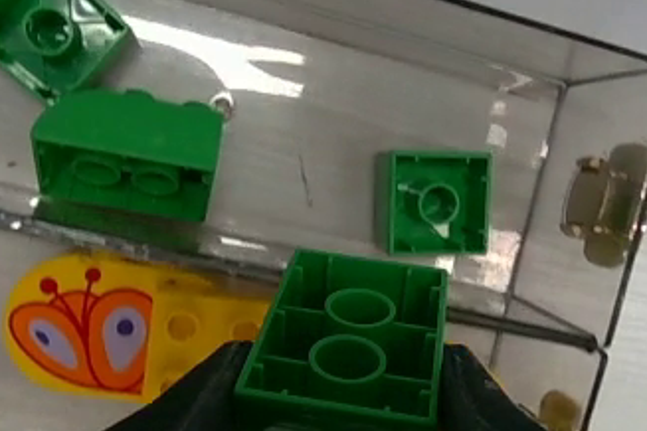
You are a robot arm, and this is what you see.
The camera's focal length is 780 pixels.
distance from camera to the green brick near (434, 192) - 24 centimetres
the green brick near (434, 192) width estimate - 3 centimetres
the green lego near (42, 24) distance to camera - 21 centimetres
